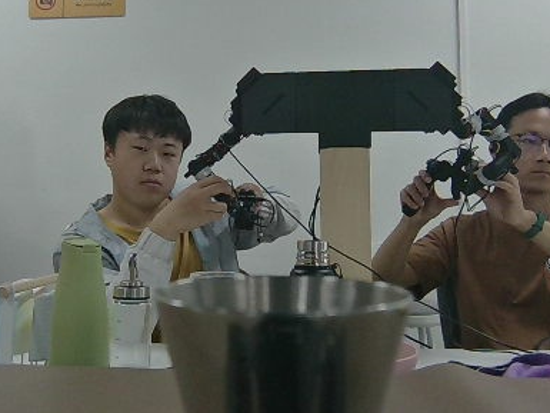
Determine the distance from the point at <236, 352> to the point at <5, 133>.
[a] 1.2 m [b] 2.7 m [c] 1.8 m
[b] 2.7 m
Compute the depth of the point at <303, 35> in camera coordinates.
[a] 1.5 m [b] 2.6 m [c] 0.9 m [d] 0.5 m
[b] 2.6 m
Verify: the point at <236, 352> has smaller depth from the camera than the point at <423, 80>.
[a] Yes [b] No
[a] Yes
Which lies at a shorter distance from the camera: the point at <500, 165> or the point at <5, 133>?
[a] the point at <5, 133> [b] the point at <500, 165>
[b] the point at <500, 165>
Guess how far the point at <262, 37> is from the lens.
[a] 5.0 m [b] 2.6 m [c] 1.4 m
[b] 2.6 m
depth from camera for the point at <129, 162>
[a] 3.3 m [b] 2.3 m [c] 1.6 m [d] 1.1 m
[c] 1.6 m
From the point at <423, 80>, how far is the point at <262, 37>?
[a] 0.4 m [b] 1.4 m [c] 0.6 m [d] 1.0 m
[b] 1.4 m
